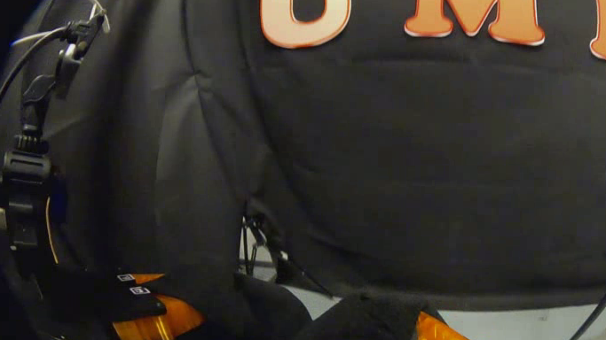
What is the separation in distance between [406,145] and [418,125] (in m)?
0.07

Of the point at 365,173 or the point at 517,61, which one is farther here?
the point at 365,173

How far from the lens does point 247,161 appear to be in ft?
3.14

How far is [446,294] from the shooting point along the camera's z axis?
89.5 centimetres

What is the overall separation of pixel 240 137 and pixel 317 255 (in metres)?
0.56

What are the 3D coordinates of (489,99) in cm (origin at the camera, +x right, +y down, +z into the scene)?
(45.6, -21.4, 58.7)

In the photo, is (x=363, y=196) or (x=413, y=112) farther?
(x=363, y=196)

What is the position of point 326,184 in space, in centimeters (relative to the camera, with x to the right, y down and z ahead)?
(7.4, 5.2, 88.6)

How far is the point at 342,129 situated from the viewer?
795 mm

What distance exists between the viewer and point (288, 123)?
2.809 feet

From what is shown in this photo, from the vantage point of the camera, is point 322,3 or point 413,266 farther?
point 413,266

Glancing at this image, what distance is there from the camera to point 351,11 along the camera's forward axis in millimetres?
650

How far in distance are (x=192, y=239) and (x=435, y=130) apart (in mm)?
898

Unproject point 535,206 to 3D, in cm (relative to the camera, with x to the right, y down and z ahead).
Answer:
(67.4, 12.5, 62.6)

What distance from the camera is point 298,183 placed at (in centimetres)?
93.8

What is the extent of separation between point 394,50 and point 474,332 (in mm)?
1187

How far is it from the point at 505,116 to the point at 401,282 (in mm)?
765

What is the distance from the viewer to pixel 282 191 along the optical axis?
0.98m

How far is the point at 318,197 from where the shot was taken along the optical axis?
921 mm

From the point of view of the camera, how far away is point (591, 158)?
49.4 centimetres

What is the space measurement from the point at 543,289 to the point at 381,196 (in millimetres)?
804
